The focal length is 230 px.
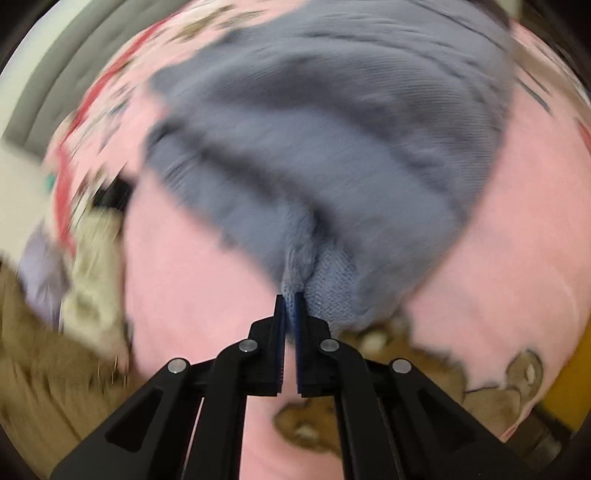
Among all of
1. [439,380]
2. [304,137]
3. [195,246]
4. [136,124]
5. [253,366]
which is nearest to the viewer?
[253,366]

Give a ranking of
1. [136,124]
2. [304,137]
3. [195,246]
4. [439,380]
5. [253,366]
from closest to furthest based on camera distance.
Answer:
[253,366], [439,380], [304,137], [195,246], [136,124]

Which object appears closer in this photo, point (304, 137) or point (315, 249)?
point (315, 249)

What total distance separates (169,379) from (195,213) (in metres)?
0.158

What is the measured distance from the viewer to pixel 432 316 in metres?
0.122

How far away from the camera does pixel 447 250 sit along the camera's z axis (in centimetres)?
12.6

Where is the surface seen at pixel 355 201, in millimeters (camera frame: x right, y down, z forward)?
(39, -29, 135)

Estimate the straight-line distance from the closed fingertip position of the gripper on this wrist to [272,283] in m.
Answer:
0.035

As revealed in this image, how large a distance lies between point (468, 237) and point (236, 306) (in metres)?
0.179

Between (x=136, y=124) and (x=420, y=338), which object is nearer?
(x=420, y=338)

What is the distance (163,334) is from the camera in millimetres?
192

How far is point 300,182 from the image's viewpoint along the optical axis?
146mm

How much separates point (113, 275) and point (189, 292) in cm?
12.3

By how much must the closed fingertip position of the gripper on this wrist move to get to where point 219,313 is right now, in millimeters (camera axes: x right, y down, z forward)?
(-59, 19, 42)

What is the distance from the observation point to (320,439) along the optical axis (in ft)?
0.429

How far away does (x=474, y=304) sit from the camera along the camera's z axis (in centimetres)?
11.4

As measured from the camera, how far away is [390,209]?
13.0 cm

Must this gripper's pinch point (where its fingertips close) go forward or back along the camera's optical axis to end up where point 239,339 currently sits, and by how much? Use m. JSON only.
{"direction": "forward", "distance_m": 0.034}

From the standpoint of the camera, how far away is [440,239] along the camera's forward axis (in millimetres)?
124

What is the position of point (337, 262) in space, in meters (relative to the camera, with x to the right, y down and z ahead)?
(0.025, 0.008, 0.126)

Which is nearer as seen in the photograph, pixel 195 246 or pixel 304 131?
pixel 304 131

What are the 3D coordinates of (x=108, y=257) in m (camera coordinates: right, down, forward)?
(-0.219, 0.011, 0.205)

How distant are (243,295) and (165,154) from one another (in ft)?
0.474

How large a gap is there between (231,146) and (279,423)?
0.228 m

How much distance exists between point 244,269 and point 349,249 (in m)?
0.083

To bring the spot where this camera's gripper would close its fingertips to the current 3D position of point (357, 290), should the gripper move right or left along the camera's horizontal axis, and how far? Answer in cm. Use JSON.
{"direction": "right", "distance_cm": 3.6}

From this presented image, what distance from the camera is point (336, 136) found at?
15.0 cm
